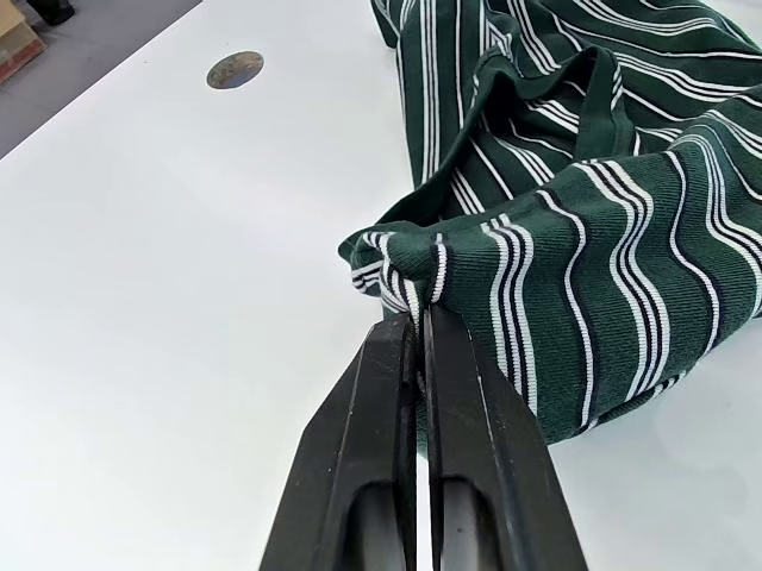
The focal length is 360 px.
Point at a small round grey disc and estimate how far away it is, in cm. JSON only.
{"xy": [233, 69], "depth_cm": 35.9}
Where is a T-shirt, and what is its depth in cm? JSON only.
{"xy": [595, 238], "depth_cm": 12.2}
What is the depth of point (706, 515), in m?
0.148
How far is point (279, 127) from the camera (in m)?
0.313
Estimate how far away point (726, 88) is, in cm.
21.7
